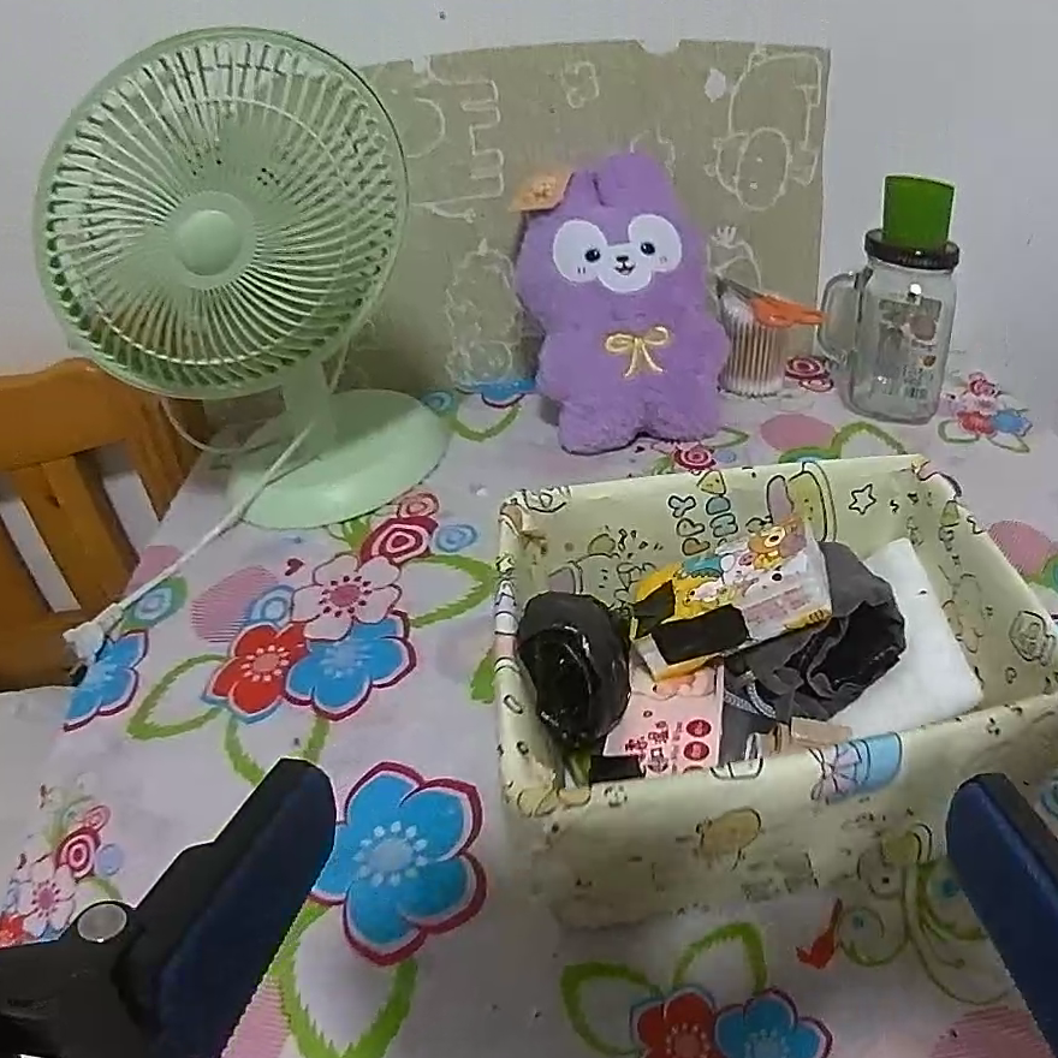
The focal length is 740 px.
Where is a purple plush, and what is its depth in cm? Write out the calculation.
Location: (611, 271)
Opposite edges: (539, 323), (707, 286)
Size in pixels = √((707 − 539)² + (323 − 286)²) = 172 px
Physical size ≈ 12.2 cm
Distance from the camera = focal length × physical size ÷ size in pixels = 740 × 12.2 ÷ 172 = 52.5 cm
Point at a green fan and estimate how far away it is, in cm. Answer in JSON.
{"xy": [223, 195], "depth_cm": 29.1}
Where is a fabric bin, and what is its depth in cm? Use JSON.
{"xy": [784, 825], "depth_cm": 20.7}
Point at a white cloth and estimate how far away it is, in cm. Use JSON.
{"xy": [931, 683], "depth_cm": 27.4}
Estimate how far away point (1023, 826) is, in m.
0.091
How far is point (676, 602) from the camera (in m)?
0.271
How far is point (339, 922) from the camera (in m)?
0.253
